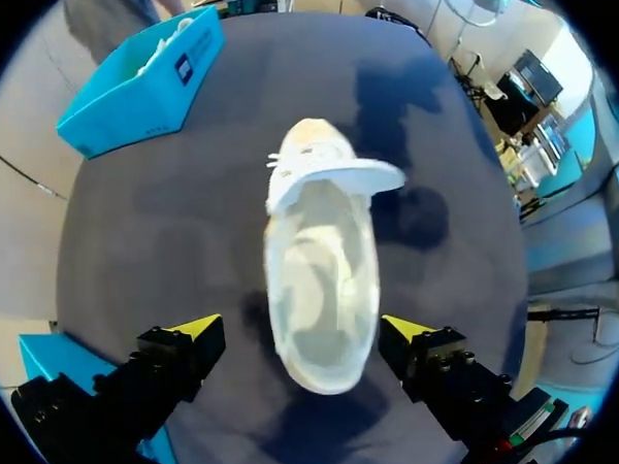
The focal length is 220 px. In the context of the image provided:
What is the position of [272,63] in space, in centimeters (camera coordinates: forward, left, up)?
(35.8, 7.4, 36.0)

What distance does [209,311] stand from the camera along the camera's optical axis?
9.10 inches

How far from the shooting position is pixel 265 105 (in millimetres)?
318

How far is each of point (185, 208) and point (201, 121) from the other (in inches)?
6.53

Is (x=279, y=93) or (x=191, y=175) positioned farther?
(x=279, y=93)

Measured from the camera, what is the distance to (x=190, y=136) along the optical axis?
0.299m

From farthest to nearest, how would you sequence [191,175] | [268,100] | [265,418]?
[268,100] → [191,175] → [265,418]

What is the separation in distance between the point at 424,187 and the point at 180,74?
446mm

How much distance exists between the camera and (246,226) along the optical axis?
0.261 m

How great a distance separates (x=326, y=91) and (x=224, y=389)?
1.594 feet

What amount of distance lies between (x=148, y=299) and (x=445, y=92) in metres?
0.705

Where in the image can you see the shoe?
(321,284)

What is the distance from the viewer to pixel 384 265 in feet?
0.836

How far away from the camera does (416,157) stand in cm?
30.1

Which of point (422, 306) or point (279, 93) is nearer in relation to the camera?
point (422, 306)

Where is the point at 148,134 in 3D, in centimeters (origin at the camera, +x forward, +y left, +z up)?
(28.7, 29.1, 18.0)

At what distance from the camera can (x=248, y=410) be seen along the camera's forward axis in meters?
0.198

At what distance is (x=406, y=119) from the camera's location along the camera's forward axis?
0.325 m
